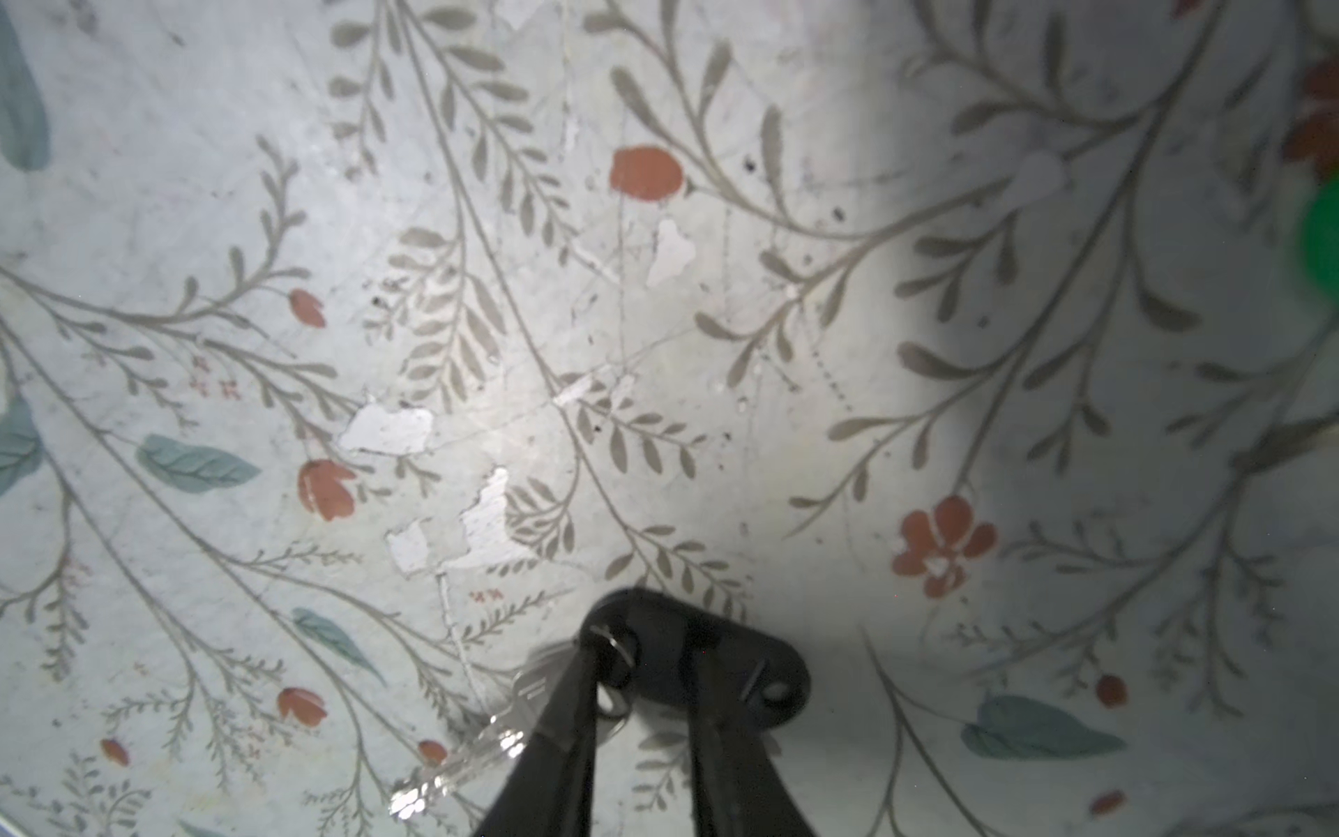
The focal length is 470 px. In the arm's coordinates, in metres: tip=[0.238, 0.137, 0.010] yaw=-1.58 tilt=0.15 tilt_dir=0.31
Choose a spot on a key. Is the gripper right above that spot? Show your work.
Key: at (674, 630)
Where the gripper would land: (640, 672)
Error right in the picture: about 0.007 m
Error up in the picture: about 0.010 m
Picture right, in the arm's axes = (cos(yaw), sin(yaw)) = (cos(-1.58), sin(-1.58)) = (-0.009, -1.000)
Picture up, in the arm's axes = (-sin(yaw), cos(yaw)) = (1.000, -0.009)
Move = error right * picture right + error up * picture up = 0.007 * (-0.009, -1.000) + 0.010 * (1.000, -0.009) = (0.010, -0.007) m
New position = tip + move = (0.238, 0.137) + (0.010, -0.007) = (0.248, 0.130) m
Length of the move = sqrt(0.010^2 + (-0.007)^2) = 0.012 m
Lined up (within 0.02 m)? 0.012 < 0.02, so yes
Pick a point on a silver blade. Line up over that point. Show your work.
Silver blade: at (478, 750)
Where the gripper would land: (640, 672)
Error right in the picture: about -0.038 m
Error up in the picture: about -0.028 m
Picture right, in the arm's axes = (cos(yaw), sin(yaw)) = (cos(-1.58), sin(-1.58)) = (-0.009, -1.000)
Picture up, in the arm's axes = (-sin(yaw), cos(yaw)) = (1.000, -0.009)
Move = error right * picture right + error up * picture up = -0.038 * (-0.009, -1.000) + (-0.028) * (1.000, -0.009) = (-0.028, 0.038) m
New position = tip + move = (0.238, 0.137) + (-0.028, 0.038) = (0.210, 0.175) m
Length of the move = sqrt((-0.028)^2 + 0.038^2) = 0.047 m
Already lined up (within 0.02 m)? 0.047 >= 0.02, so no
